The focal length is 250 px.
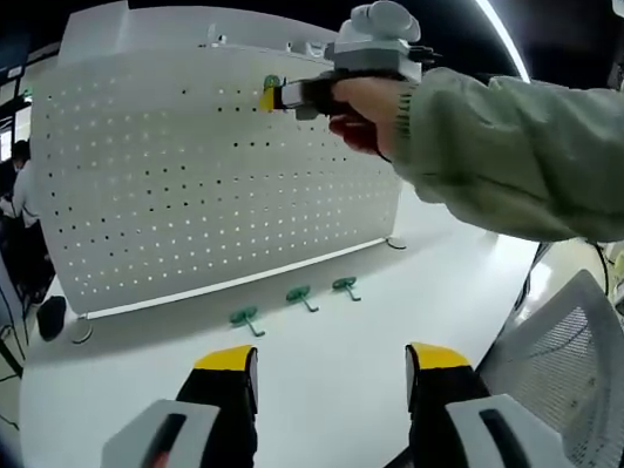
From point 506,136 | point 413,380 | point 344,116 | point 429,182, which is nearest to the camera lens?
point 413,380

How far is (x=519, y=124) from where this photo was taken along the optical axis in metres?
0.098

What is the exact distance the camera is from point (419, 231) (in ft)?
2.241

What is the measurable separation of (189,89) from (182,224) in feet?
0.611

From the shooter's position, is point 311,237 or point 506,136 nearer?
point 506,136

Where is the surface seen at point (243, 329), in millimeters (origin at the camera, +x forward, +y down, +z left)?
(316, 130, 96)

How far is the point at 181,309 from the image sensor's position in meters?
0.335

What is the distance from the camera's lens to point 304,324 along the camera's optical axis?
1.102 feet

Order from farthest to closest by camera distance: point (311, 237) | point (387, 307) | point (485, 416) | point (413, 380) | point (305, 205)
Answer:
point (311, 237), point (305, 205), point (387, 307), point (413, 380), point (485, 416)

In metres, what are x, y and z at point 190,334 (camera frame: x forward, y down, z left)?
(0.292, 0.137, 0.168)

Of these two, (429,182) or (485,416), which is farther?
(429,182)

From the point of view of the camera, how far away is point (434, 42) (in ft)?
8.912

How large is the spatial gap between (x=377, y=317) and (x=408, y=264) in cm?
19.5

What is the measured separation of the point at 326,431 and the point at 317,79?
13.21 inches

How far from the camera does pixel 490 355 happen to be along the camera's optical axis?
262mm

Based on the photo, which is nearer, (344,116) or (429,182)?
(429,182)

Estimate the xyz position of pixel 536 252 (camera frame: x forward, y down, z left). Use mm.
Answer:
(596, 68, -775)

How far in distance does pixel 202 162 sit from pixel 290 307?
247 millimetres

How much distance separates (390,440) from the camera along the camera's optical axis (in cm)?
17.3

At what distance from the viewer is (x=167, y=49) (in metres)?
0.210

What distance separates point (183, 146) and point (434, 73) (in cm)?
29.6

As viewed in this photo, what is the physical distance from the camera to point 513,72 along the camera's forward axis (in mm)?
2646

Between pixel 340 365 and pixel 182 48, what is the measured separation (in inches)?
17.65
